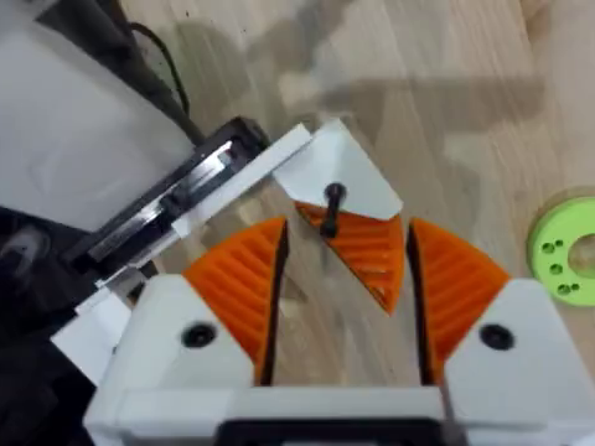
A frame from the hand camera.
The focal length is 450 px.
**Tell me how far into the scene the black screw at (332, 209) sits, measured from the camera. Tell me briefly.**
About 199 millimeters from the camera.

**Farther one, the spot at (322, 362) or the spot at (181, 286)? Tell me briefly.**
It would be the spot at (322, 362).

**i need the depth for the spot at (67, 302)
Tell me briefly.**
Roughly 1667 millimeters from the viewpoint.

